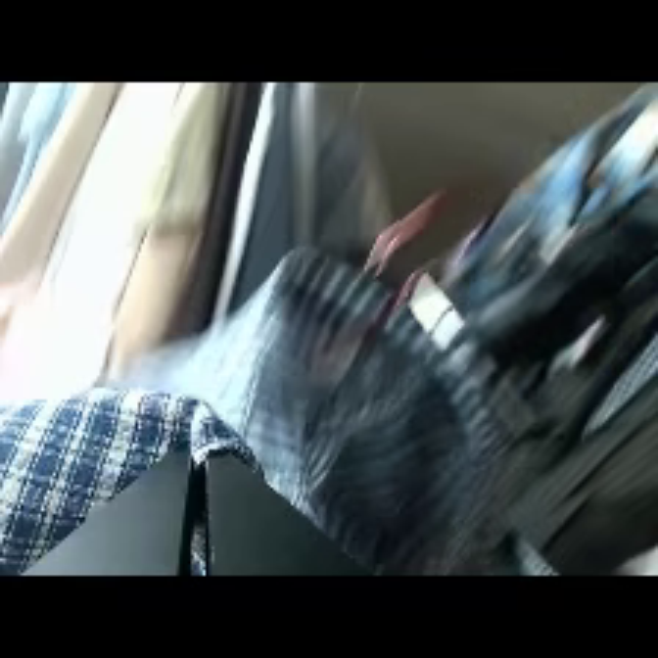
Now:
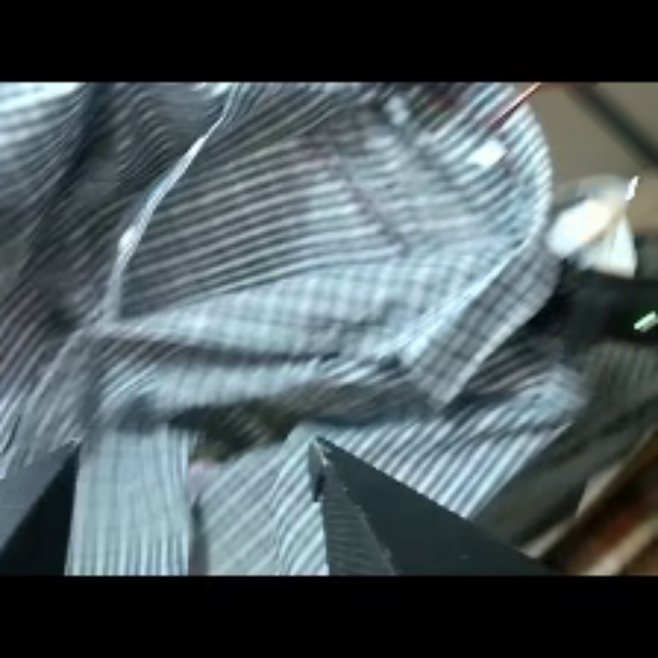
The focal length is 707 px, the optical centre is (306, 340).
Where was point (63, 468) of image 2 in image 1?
on the gripper
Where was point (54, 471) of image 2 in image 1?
on the gripper
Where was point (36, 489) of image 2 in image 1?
on the gripper
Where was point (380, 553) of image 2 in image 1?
on the gripper
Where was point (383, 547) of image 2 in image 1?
on the gripper
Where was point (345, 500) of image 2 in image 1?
on the gripper
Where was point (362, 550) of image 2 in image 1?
on the gripper
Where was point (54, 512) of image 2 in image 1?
on the gripper
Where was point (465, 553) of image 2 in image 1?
on the gripper
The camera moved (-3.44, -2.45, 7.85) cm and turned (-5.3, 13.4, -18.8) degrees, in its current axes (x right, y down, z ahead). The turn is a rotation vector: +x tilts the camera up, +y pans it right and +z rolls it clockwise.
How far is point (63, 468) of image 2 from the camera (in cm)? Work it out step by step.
In image 1: it moves with the camera, so can't triangulate
Depth ≈ 14.2 cm
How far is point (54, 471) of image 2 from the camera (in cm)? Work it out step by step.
In image 1: it moves with the camera, so can't triangulate
Depth ≈ 13.8 cm
